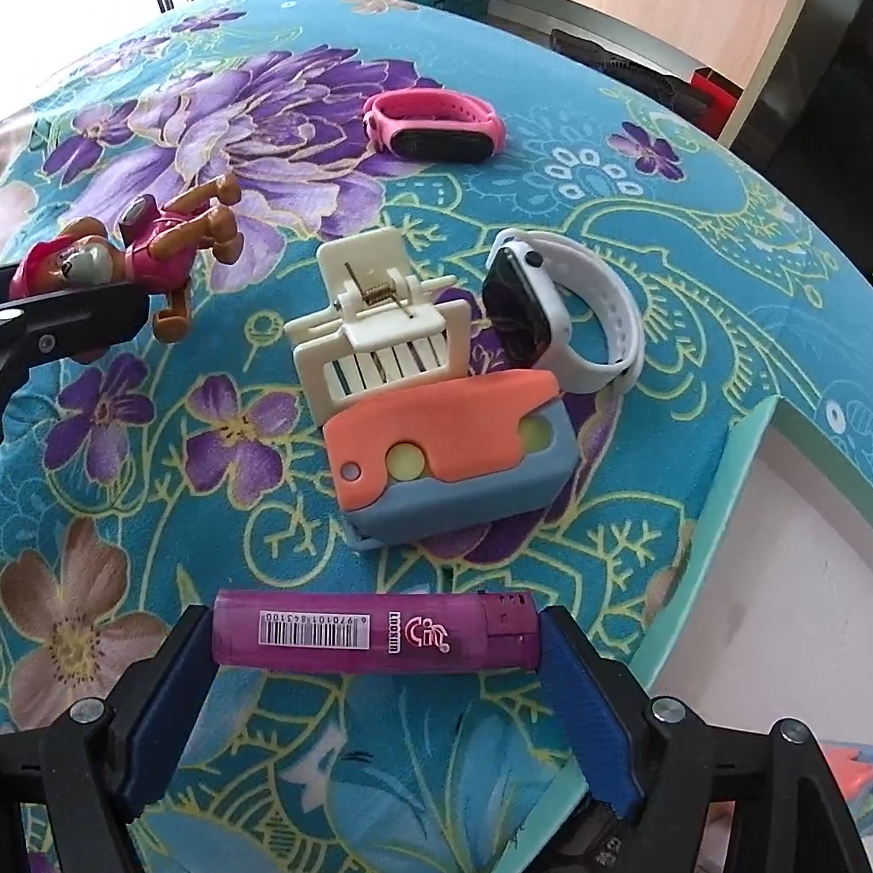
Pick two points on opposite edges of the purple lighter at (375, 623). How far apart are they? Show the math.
True span: about 1.9 cm
Edges: (375, 673), (376, 594)
Span in the image = sqrt((376 - 375)^2 + (673 - 594)^2) = 79 px
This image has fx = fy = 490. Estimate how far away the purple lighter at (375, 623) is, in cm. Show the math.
Depth = focal length * true span / span in the image = 490 * 1.9 / 79 = 11.8 cm
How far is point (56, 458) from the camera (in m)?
0.14
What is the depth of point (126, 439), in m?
0.14
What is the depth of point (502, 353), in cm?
15.5
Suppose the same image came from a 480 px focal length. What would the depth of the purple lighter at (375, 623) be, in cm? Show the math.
Depth = focal length * true span / span in the image = 480 * 1.9 / 79 = 11.5 cm
